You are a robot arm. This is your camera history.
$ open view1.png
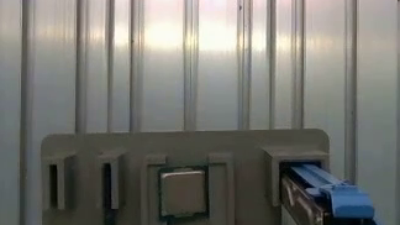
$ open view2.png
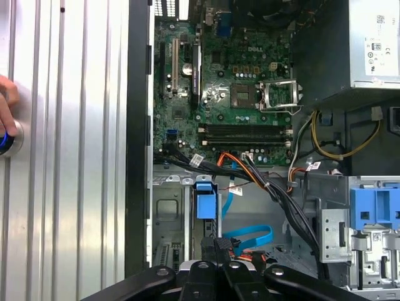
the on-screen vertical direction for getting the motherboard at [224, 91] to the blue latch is down
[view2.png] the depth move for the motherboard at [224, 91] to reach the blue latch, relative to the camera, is closer
